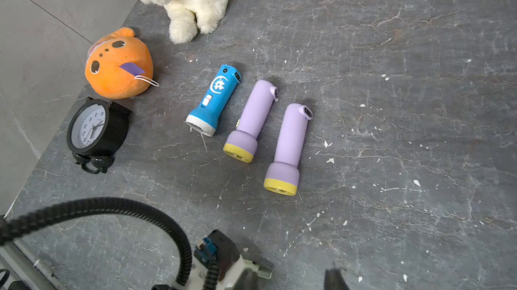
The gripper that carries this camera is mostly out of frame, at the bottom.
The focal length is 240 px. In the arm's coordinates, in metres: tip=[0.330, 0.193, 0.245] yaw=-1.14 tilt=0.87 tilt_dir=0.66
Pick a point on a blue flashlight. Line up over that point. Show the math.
Blue flashlight: at (203, 117)
Spot straight below the gripper: (341, 254)
Offset right in the picture ~ -0.197 m
Offset up in the picture ~ 0.182 m
Picture right, in the arm's axes = (cos(yaw), sin(yaw)) = (cos(-1.14), sin(-1.14)) = (0.418, -0.909)
Picture up, in the arm's axes = (-sin(yaw), cos(yaw)) = (0.909, 0.418)
Move = offset right * picture right + offset up * picture up = -0.197 * (0.418, -0.909) + 0.182 * (0.909, 0.418) = (0.083, 0.255) m
Goal = tip + move = (0.330, 0.193) + (0.083, 0.255) = (0.413, 0.448) m
Distance to move = sqrt(0.083**2 + 0.255**2) = 0.268 m
Lined up before the move (within 0.02 m)? 0.268 >= 0.02, so no
